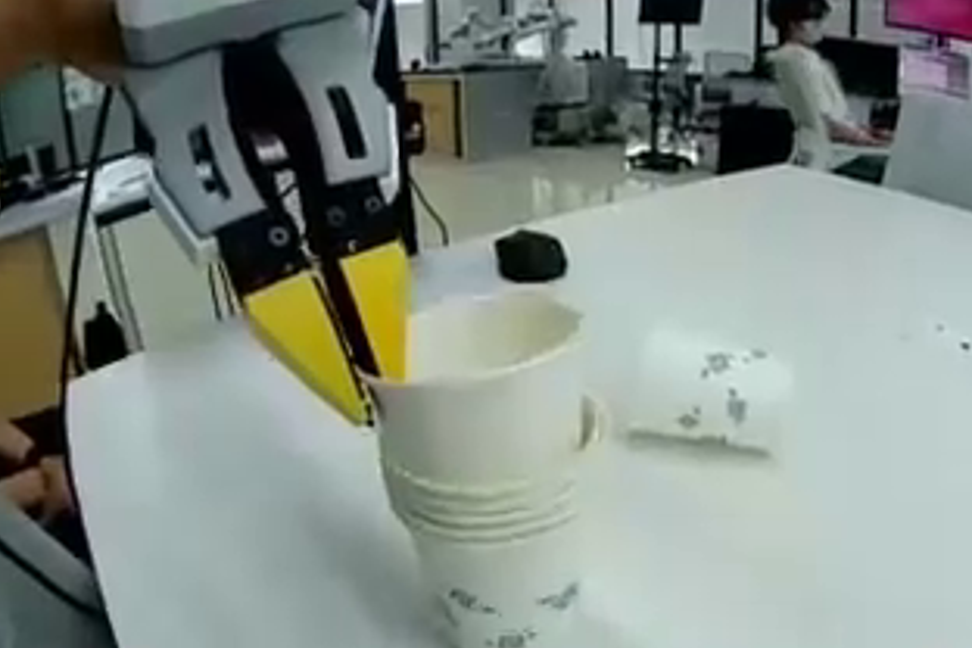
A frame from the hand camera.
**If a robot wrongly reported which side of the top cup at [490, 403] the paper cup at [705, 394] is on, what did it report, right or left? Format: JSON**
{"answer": "left"}

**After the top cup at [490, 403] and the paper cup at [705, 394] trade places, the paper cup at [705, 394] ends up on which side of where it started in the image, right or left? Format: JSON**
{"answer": "left"}

